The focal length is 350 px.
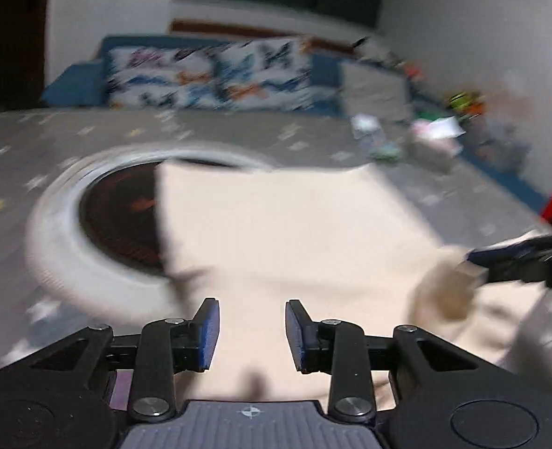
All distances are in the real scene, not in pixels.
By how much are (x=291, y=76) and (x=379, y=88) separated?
2.374 ft

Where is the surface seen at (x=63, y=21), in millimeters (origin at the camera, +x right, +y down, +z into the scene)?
(-1251, -1227, 1520)

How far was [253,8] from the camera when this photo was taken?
234.8 centimetres

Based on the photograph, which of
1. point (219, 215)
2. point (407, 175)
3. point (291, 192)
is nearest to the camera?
point (219, 215)

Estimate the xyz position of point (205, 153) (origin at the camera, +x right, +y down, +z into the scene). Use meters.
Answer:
(-0.096, -0.098, 0.463)

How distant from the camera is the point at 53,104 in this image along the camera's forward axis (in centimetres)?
108.4

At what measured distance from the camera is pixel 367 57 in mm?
2393

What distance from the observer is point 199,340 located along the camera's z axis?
3.86 inches

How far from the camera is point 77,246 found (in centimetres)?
26.2

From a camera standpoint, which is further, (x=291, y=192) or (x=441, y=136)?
(x=441, y=136)

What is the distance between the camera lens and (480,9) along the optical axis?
190.5cm

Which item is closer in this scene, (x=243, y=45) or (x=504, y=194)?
(x=504, y=194)

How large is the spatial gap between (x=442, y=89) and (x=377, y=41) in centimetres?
94.8

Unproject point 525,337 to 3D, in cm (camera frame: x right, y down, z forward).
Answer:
(24.2, 10.7, 25.7)

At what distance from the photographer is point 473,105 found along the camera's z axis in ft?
7.011

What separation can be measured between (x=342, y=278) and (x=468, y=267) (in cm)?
10.7

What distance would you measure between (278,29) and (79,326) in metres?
2.811

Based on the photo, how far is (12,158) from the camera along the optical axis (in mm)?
359

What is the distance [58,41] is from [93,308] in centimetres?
215.1

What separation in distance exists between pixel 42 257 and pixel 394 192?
1.415 feet

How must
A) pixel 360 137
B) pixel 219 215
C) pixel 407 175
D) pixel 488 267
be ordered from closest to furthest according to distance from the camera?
pixel 488 267, pixel 219 215, pixel 407 175, pixel 360 137

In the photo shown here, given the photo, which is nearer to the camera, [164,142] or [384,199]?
[384,199]

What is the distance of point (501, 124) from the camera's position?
70.80 inches
